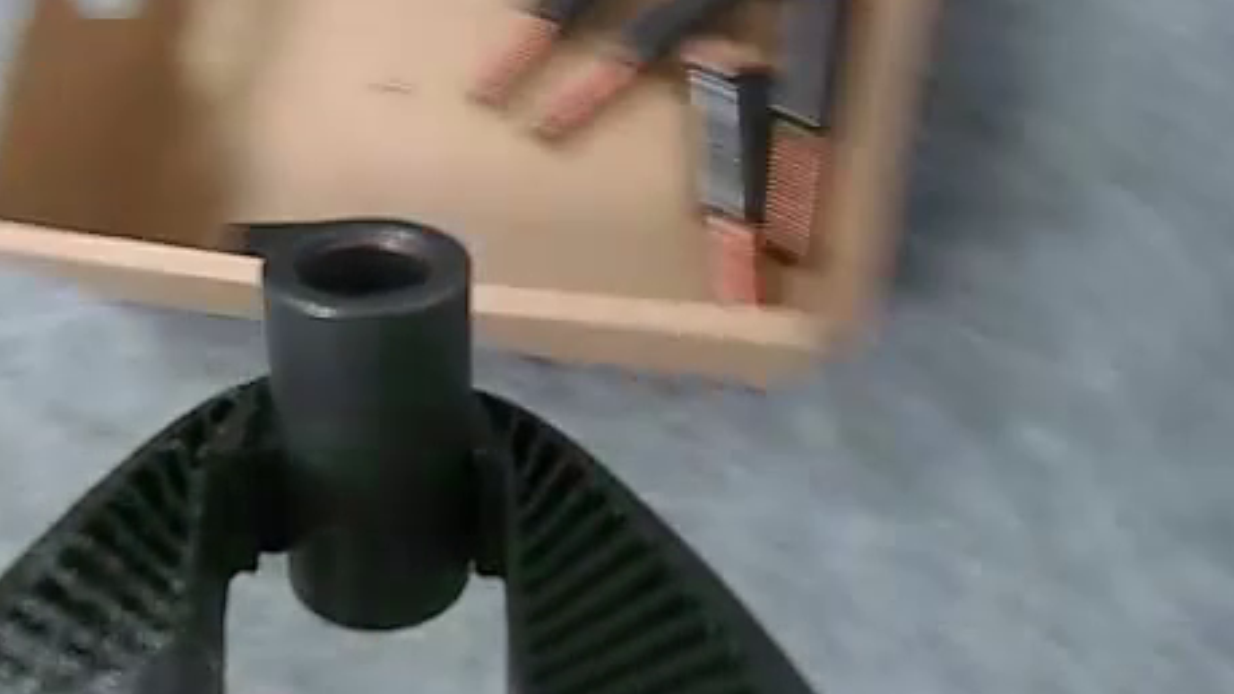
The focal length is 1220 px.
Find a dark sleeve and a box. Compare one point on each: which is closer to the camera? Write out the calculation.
Dark sleeve: pixel (372, 332), depth: about 11.2 cm
Box: pixel (103, 65), depth: about 32.9 cm
Comparison: 11.2 < 32.9
Closer: dark sleeve
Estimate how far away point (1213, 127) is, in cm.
28.2
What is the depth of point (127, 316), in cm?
33.3
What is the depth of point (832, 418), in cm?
28.5
